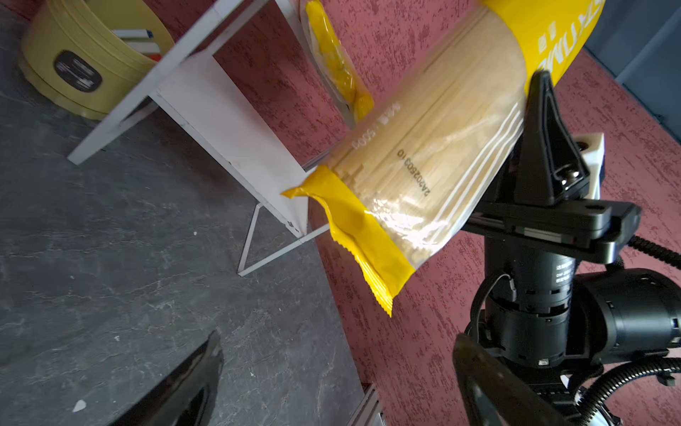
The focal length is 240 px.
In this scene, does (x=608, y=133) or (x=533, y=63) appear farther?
(x=608, y=133)

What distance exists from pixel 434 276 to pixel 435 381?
0.887 feet

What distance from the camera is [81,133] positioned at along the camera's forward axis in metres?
0.34

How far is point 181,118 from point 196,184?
22.3cm

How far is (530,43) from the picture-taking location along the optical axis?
14.2 centimetres

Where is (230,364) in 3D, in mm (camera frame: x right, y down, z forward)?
(-171, 225, 379)

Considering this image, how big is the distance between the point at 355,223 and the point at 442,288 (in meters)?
0.70

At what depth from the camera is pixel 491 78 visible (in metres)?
0.13

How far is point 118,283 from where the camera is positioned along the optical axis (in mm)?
299

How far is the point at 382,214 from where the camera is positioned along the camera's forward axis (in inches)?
4.37

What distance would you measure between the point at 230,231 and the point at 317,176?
0.46 metres

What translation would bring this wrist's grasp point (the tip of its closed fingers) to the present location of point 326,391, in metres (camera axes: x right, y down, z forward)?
(-0.024, 0.334, 0.456)

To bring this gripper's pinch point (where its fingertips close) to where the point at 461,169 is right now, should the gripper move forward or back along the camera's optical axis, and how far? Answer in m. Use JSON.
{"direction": "forward", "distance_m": 0.032}

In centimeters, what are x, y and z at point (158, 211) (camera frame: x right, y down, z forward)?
(-28.9, -0.1, 38.5)

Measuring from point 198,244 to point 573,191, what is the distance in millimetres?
486

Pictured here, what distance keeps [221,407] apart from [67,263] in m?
0.26

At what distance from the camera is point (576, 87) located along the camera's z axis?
2.150 ft

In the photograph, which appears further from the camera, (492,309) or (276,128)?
(276,128)

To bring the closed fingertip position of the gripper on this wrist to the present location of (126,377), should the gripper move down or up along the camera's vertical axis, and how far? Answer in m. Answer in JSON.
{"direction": "down", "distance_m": 0.122}

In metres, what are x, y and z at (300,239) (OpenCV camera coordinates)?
(-0.066, 0.045, 0.422)

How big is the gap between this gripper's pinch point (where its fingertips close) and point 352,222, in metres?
0.05

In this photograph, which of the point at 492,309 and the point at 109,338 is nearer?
the point at 492,309

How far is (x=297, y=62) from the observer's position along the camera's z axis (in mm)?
565

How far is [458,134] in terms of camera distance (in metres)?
0.12

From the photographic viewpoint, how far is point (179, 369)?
0.07m

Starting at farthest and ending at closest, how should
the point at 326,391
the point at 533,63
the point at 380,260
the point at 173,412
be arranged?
the point at 326,391 → the point at 533,63 → the point at 380,260 → the point at 173,412

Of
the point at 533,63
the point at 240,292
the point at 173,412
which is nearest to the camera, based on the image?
the point at 173,412
